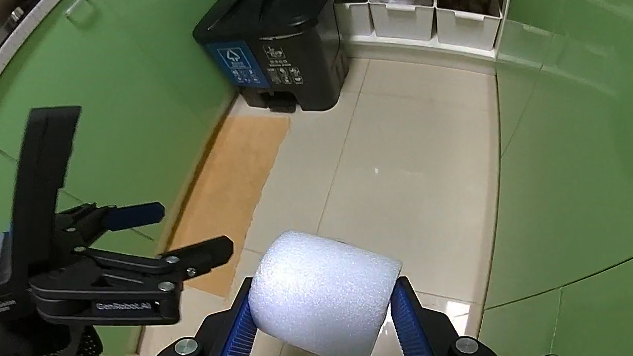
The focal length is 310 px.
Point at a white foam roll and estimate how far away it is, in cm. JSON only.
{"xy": [319, 295], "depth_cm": 9.7}
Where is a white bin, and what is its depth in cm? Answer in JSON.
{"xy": [353, 15], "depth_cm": 88.6}
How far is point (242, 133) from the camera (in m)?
1.026
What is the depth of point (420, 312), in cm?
9.1
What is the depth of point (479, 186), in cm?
77.2
